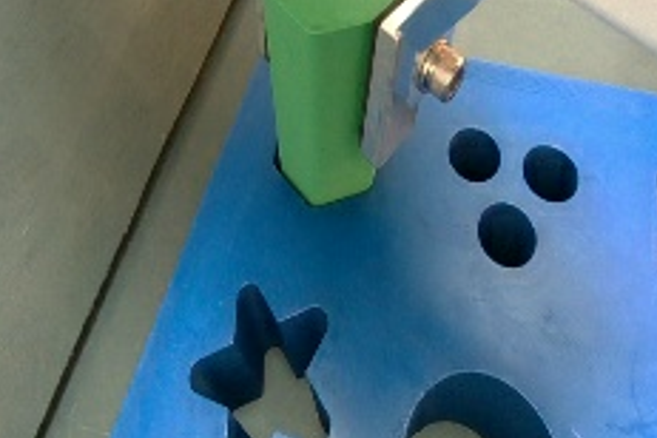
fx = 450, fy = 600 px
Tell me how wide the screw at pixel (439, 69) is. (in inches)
Looks like 0.4 inches.
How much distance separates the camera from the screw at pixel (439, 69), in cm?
The camera is 11.0 centimetres from the screw at pixel (439, 69).
